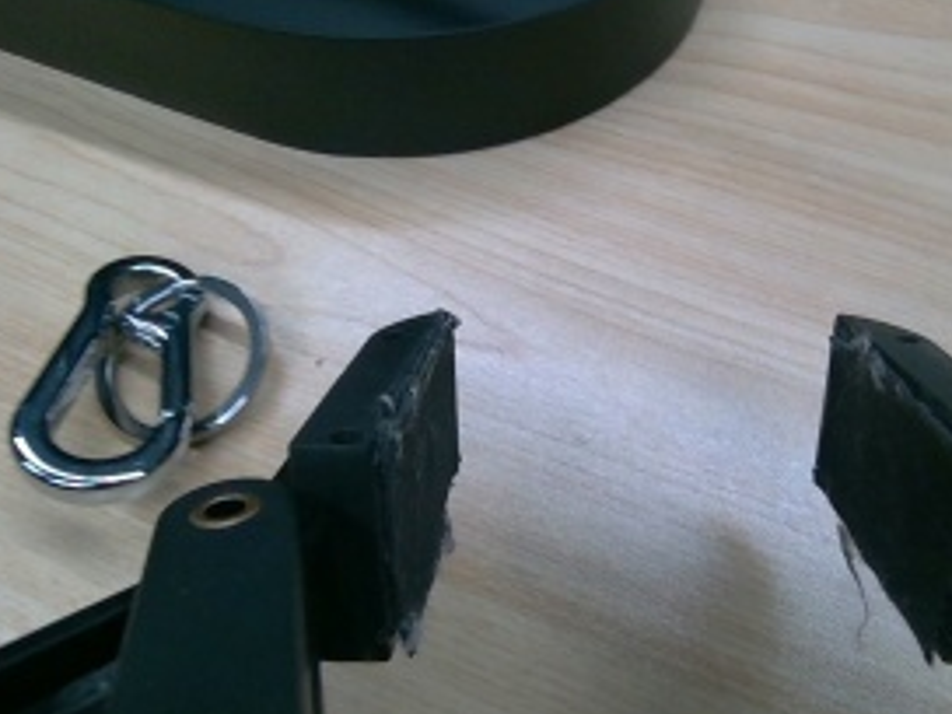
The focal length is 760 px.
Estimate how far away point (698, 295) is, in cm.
14.4
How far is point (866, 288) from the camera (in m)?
0.147
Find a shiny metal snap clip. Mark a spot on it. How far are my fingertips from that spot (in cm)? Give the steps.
Where the fingertips would meet: pixel (639, 390), depth ≈ 11.2 cm
Shiny metal snap clip: pixel (145, 292), depth ≈ 13.3 cm
Forward = object depth - fingertip depth = 13.3 - 11.2 = 2.1 cm
Right of the fingertips ≈ -8.5 cm
Down from the fingertips ≈ -1.6 cm
Distance = √(forward² + right² + down²) = √(2.1² + (-8.5)² + (-1.6)²) = 8.9 cm
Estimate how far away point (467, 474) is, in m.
0.124
